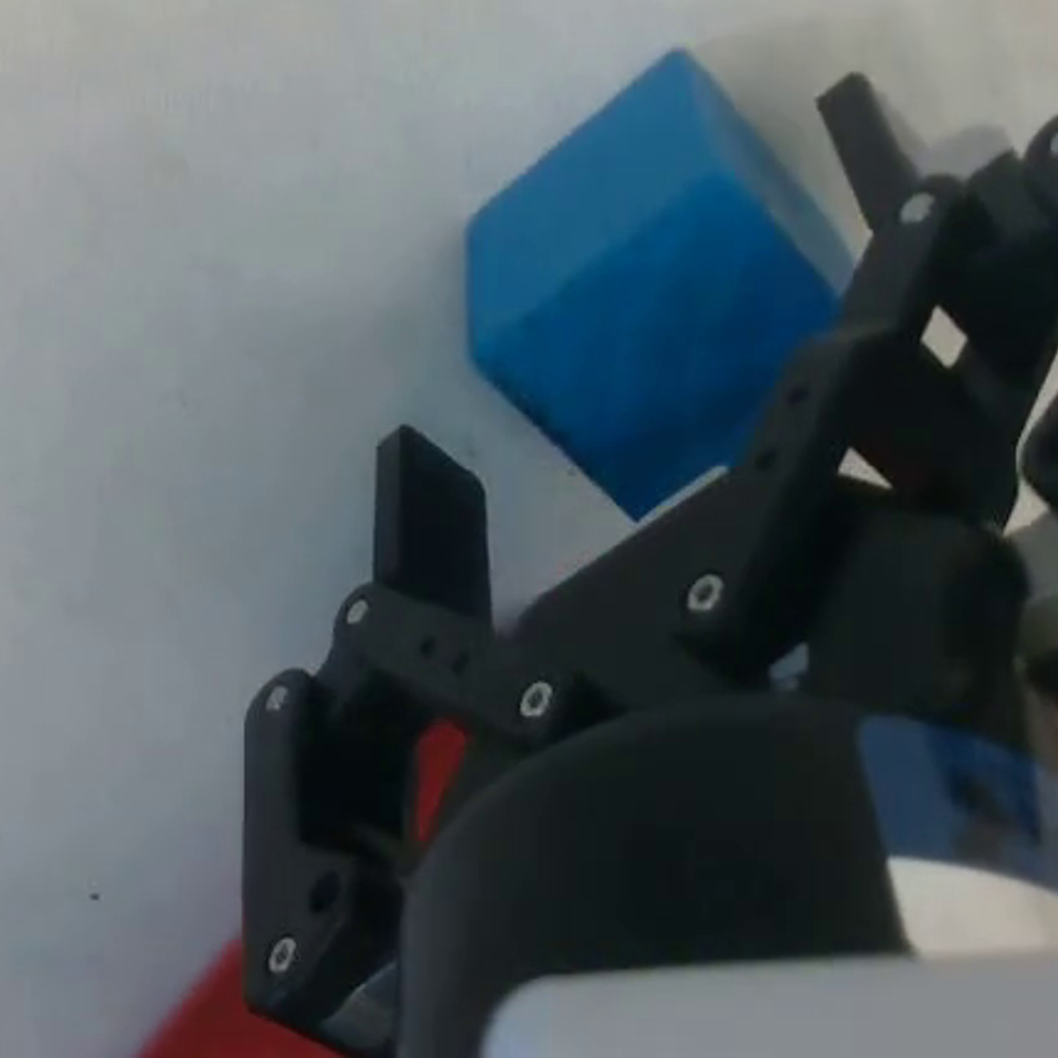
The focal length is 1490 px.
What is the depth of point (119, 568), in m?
0.324
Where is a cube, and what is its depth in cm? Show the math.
Pixel: (654, 316)
Opposite edges: (526, 414), (781, 159)
Size in pixels = √((781 - 526)² + (414 - 159)²) = 361 px
True size ≈ 6.2 cm
Distance from the camera = focal length × true size / size in pixels = 1490 × 6.2 / 361 = 25.6 cm
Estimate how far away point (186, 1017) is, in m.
0.396
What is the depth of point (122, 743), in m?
0.354
